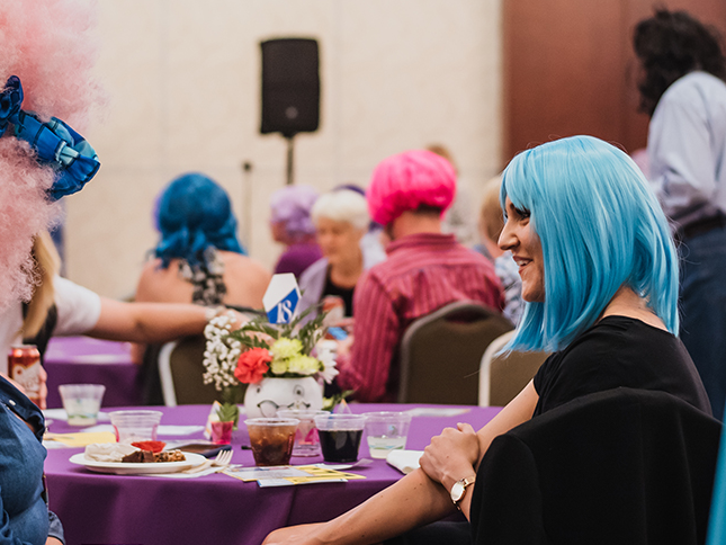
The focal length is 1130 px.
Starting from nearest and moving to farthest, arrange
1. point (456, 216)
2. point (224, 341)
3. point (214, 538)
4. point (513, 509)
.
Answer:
point (513, 509) < point (214, 538) < point (224, 341) < point (456, 216)

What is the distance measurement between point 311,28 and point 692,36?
4.47m

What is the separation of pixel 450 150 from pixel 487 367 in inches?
223

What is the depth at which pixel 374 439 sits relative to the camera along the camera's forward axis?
7.88 ft

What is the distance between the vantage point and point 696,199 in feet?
14.5

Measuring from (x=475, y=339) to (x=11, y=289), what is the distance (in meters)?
2.21

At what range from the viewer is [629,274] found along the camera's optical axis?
76.7 inches

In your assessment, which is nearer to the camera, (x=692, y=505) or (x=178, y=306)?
(x=692, y=505)

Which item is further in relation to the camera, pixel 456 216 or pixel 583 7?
pixel 583 7

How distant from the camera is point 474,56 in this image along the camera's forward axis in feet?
28.7

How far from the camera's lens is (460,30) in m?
8.71

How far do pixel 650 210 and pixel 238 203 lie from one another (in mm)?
6703

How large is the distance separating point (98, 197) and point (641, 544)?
7.26 meters

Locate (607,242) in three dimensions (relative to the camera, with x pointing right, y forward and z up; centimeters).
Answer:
(40, 192, 5)

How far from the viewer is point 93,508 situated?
208cm

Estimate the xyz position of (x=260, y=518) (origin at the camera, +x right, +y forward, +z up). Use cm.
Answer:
(-19, 205, -45)

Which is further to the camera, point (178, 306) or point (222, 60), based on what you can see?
point (222, 60)

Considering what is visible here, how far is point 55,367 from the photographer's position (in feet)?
13.3

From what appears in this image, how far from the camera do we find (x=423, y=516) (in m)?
1.92

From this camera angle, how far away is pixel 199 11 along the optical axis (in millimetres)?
8418

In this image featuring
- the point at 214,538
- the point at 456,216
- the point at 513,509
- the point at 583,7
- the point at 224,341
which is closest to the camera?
the point at 513,509

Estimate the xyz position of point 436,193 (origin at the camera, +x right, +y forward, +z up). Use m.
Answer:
(0.25, 3.99, 0.28)

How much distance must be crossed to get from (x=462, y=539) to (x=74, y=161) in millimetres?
933
